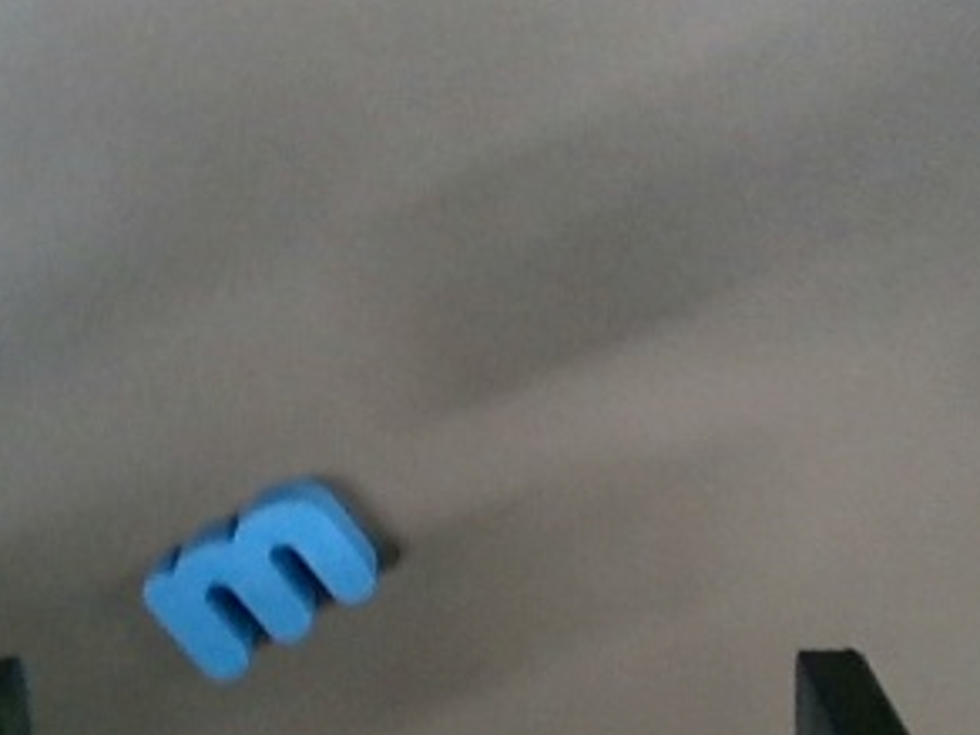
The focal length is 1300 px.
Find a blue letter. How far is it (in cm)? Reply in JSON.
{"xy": [297, 548], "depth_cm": 22.1}
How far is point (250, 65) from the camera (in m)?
0.205
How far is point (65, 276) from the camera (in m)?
0.214
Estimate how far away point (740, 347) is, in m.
0.221
